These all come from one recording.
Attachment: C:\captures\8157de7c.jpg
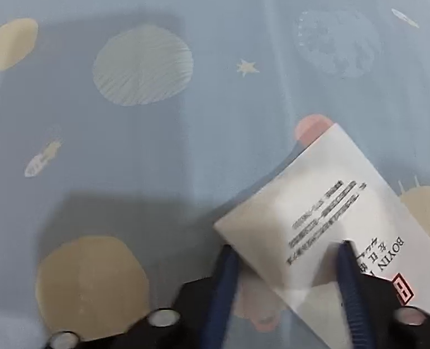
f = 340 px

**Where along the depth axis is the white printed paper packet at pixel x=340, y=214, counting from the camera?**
Close to 13.5 cm.

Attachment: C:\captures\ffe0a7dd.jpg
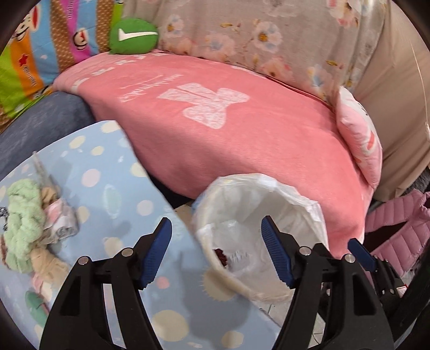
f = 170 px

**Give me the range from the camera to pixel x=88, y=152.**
Maybe 30.6 cm.

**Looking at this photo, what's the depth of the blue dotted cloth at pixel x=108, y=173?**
Close to 28.9 cm.

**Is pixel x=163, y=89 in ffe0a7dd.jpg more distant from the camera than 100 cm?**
No

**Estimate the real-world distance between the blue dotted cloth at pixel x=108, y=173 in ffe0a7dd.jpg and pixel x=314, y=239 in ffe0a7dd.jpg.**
It's about 44.7 cm.

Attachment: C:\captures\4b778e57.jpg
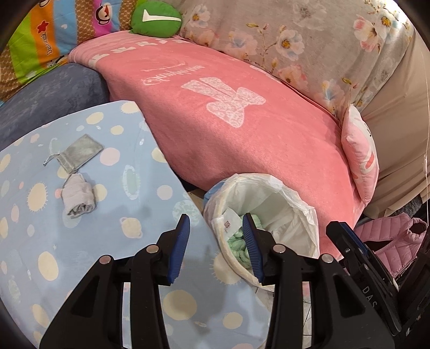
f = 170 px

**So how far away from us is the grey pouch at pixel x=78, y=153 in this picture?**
It's 25.5 cm away.

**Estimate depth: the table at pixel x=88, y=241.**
It's about 19.3 cm away.

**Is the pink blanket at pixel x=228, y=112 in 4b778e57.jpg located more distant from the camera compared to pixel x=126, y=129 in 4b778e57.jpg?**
Yes

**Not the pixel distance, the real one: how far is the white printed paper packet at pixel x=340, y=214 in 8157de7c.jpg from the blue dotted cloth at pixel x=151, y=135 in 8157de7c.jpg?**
roughly 8.6 cm

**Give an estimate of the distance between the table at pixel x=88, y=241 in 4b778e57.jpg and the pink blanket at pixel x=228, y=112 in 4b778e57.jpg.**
Around 42.9 cm.

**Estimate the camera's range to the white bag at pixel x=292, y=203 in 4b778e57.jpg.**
Around 35.5 cm.

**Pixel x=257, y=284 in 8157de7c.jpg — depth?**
Approximately 12.4 cm.

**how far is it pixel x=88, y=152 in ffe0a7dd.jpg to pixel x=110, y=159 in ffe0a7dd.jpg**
The distance is about 7.4 cm.

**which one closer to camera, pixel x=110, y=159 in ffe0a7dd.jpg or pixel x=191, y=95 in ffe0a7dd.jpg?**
I'd say pixel x=110, y=159 in ffe0a7dd.jpg.

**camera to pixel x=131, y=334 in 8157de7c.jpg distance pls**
It's about 7.5 cm away.

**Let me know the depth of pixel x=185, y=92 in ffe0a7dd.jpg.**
Depth: 46.5 cm.

